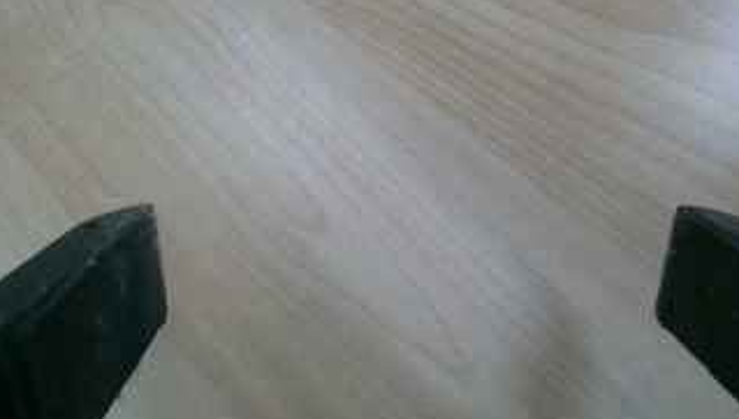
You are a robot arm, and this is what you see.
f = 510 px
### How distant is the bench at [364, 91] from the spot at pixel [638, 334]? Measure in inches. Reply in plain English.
Estimated: 3.7 in.

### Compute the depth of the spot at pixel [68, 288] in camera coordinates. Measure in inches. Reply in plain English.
2.6 in, roughly.

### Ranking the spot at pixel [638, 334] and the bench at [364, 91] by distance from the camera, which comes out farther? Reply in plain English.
The bench at [364, 91] is further.

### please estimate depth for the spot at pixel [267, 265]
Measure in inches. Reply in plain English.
Somewhere near 4.9 in.

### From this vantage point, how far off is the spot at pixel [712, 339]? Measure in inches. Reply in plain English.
I'd say 3.2 in.

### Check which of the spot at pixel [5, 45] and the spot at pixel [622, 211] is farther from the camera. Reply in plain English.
It's the spot at pixel [5, 45].

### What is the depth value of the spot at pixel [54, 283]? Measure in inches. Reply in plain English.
About 2.5 in from the camera.

